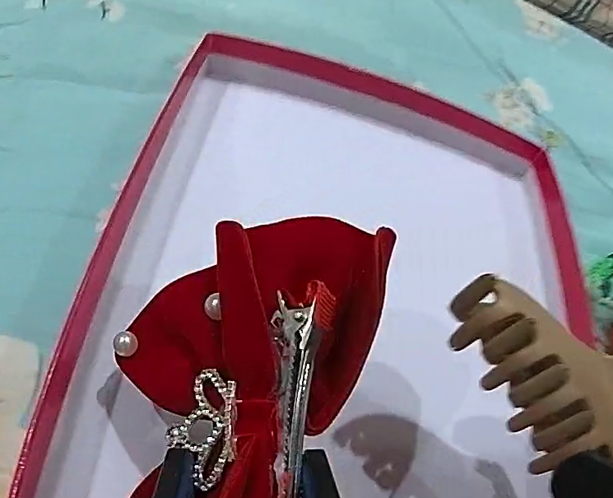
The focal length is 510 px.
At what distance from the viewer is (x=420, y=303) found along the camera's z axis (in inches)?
8.69

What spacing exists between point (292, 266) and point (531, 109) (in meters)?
0.305

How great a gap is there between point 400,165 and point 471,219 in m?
0.048

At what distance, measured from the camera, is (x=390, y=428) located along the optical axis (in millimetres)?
181

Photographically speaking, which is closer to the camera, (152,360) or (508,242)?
(152,360)

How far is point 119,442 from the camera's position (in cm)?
14.9

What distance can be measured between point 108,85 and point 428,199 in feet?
0.582

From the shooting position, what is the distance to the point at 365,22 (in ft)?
1.052

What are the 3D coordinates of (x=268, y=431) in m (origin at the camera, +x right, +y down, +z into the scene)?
(-0.008, 0.039, 0.105)

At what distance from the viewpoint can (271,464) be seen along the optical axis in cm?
10.1

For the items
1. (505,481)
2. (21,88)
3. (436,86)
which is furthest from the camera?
(436,86)

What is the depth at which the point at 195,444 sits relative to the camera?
0.106 m

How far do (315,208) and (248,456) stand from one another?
14.9cm

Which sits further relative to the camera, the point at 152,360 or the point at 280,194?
the point at 280,194

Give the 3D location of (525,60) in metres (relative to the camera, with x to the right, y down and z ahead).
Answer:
(0.181, -0.159, 0.372)

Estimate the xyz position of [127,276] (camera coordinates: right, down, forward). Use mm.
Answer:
(-68, 9, 187)

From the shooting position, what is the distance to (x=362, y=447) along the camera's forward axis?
0.174m

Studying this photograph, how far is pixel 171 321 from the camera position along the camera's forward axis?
0.420 feet

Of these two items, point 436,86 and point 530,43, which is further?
point 530,43

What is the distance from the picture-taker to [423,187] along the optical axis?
10.50 inches

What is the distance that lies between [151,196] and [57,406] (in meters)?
0.104

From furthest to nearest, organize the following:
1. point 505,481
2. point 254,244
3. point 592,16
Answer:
point 592,16 → point 505,481 → point 254,244

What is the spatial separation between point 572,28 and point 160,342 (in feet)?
1.661
